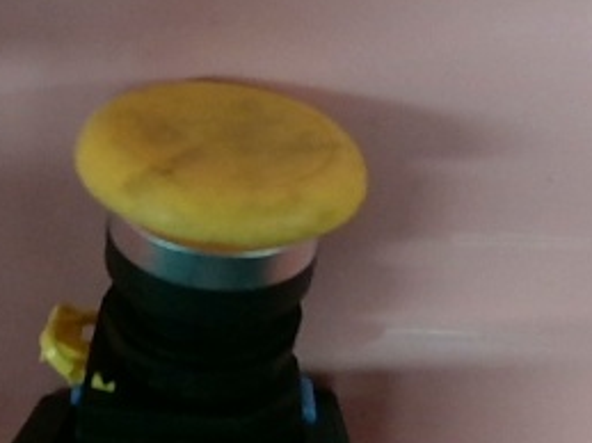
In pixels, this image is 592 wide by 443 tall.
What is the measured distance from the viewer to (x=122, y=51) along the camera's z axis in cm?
12.9

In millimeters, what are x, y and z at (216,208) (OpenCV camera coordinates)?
(-11, -2, 116)

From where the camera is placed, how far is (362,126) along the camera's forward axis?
136 millimetres

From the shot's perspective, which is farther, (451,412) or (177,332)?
(451,412)

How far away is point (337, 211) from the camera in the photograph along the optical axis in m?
0.121

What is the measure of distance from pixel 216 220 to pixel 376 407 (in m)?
0.059

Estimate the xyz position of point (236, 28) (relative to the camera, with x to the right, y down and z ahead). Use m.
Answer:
(-0.009, -0.029, 0.128)

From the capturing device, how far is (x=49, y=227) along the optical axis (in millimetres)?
142

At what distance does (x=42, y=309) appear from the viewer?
5.89 inches

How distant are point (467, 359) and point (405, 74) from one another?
0.172 ft

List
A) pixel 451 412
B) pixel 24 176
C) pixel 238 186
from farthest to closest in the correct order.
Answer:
pixel 451 412 > pixel 24 176 > pixel 238 186

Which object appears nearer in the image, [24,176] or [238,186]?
[238,186]

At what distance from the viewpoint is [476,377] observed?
0.515 feet

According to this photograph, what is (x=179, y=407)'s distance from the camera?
132 mm

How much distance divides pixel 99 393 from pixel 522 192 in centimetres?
7.1

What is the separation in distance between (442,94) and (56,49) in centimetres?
5.8

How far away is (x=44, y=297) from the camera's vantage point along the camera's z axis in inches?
5.84

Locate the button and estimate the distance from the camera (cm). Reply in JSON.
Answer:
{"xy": [213, 254], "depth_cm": 12.0}
